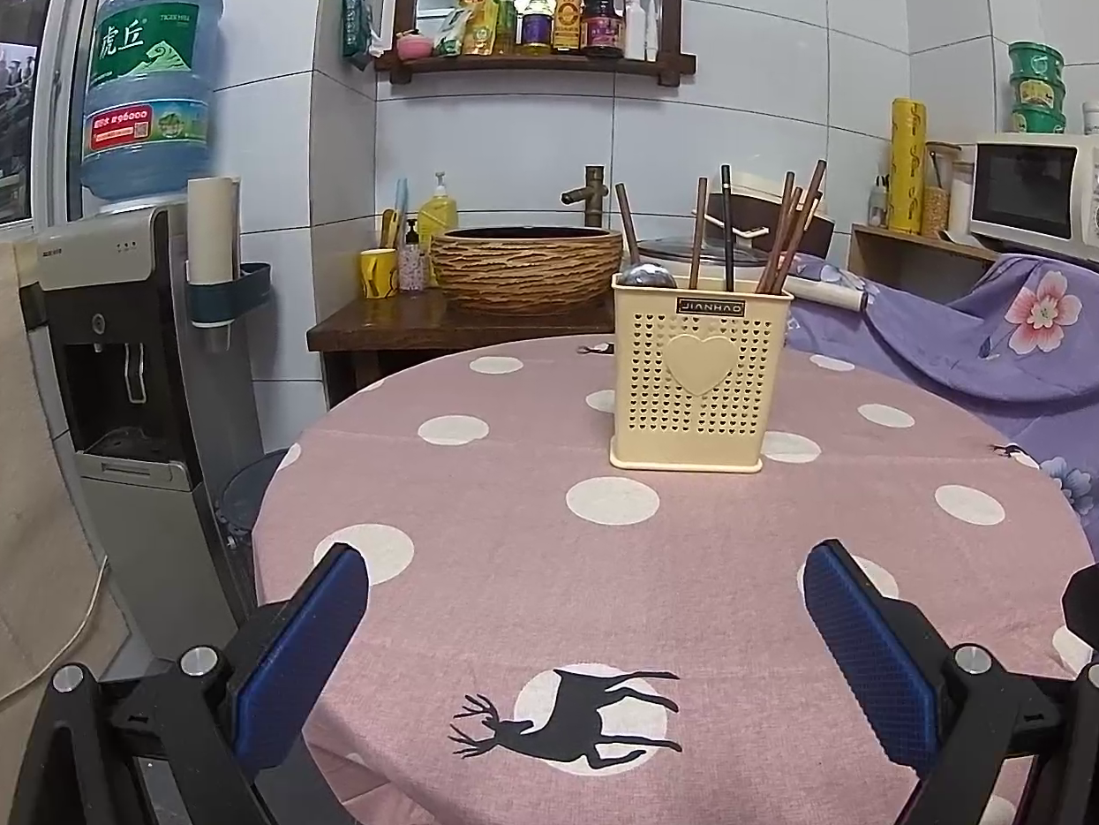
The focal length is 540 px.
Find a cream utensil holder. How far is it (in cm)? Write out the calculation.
Position in the image: (695, 354)
Endpoints: (616, 374), (776, 378)
Apparent size = sqrt((776 - 616)**2 + (378 - 374)**2) = 160 px
Physical size ~ 13.1 cm
Distance = focal length * physical size / apparent size = 540 * 13.1 / 160 = 44.2 cm
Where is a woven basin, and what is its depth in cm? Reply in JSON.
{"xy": [493, 270], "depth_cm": 91.7}
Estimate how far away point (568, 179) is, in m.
1.275
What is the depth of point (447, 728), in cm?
21.1
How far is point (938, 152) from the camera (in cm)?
108.7
